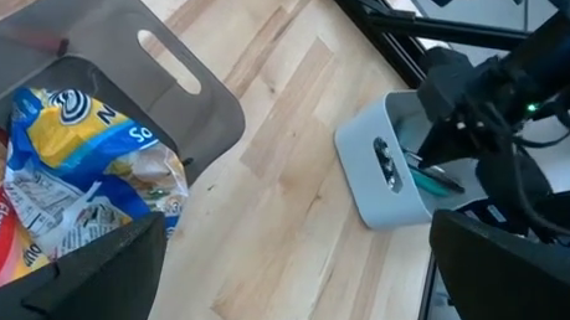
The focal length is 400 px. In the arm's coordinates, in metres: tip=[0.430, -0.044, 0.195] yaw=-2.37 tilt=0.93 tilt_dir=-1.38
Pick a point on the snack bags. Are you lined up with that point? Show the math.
Snack bags: at (61, 196)
Spot straight below the gripper: (95, 281)
Gap right in the picture ≈ -0.044 m
Gap up in the picture ≈ 0.028 m
Picture right, in the arm's axes = (cos(yaw), sin(yaw)) = (cos(-2.37), sin(-2.37)) = (-0.717, -0.697)
Picture up, in the arm's axes = (-sin(yaw), cos(yaw)) = (0.697, -0.717)
Move = gap right · picture right + gap up · picture up = -0.044 · (-0.717, -0.697) + 0.028 · (0.697, -0.717) = (0.051, 0.011) m
New position = tip + move = (0.430, -0.044) + (0.051, 0.011) = (0.481, -0.033) m
Length of the move = √(0.051² + 0.011²) = 0.052 m
Lined up (within 0.02 m)? 0.052 ≥ 0.02, so no
